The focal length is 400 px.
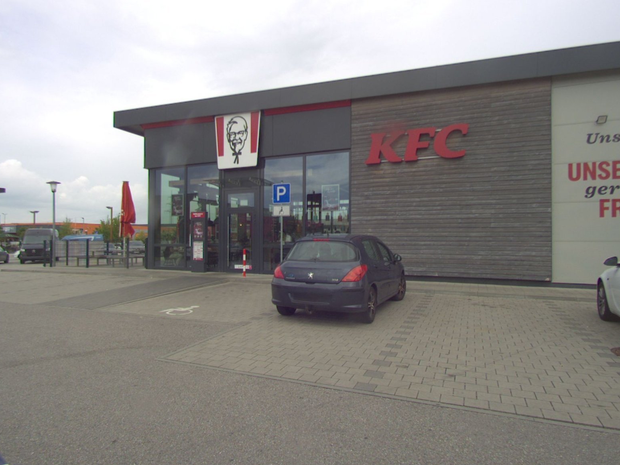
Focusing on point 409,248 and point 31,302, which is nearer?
point 31,302

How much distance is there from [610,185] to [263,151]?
1001cm

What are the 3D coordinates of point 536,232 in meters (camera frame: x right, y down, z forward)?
(5.99, 0.01, 11.02)

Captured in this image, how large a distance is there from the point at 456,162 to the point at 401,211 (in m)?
2.02

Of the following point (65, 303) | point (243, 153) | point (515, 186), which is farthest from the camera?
point (243, 153)

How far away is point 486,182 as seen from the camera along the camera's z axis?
37.7 ft

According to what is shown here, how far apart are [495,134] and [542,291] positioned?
430cm

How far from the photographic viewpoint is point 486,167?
37.7ft

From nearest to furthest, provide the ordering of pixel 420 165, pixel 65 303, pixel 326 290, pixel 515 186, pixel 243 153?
pixel 326 290
pixel 65 303
pixel 515 186
pixel 420 165
pixel 243 153

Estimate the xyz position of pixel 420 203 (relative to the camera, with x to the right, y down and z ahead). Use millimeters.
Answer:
(3257, -848, 12103)

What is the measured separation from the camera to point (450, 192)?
1185 cm

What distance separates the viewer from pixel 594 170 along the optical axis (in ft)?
35.0

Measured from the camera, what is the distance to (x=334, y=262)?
6.62 meters

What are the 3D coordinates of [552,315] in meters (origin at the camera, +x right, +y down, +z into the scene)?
(4.40, 1.46, 7.58)

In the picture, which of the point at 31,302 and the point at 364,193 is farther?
the point at 364,193

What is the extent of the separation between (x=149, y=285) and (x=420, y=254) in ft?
26.5

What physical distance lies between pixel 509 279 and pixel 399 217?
3374mm

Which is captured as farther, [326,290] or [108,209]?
[108,209]

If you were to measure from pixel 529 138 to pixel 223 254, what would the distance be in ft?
33.8

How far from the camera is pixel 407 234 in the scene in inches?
482

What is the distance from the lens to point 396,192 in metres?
12.4

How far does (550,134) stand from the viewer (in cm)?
1098

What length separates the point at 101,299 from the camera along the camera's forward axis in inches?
361
